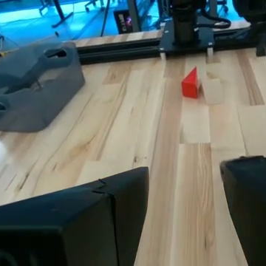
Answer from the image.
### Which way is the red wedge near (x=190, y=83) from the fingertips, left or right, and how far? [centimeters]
3.4 centimeters to the right

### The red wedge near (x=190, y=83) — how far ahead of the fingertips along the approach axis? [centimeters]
31.9 centimeters

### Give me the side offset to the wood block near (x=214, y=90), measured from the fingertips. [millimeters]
79 millimeters to the right

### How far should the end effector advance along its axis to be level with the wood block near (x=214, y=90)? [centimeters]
32.9 centimeters

